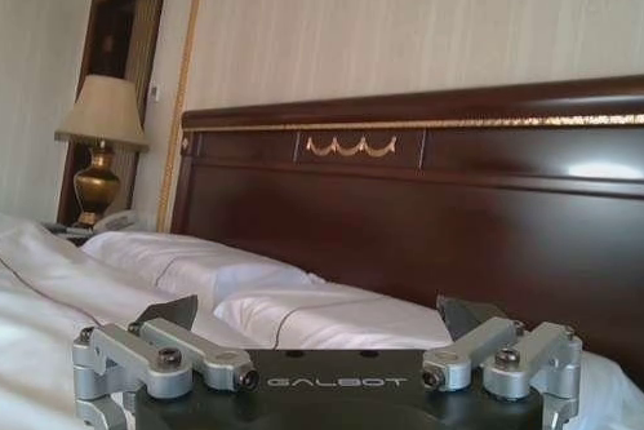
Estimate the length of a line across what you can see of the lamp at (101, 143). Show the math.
Real size ≈ 58.3 cm
Edges: (87, 77), (113, 198)
Apparent size = √((113 - 87)² + (198 - 77)²) = 124 px
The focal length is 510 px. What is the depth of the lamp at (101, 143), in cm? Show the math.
Distance from the camera = focal length × real size / apparent size = 510 × 58.3 / 124 = 239.8 cm
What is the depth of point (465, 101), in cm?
117.8
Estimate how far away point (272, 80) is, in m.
1.837
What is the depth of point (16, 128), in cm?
329.9
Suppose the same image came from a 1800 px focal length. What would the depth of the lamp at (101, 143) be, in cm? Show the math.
Distance from the camera = focal length × real size / apparent size = 1800 × 58.3 / 124 = 846.3 cm
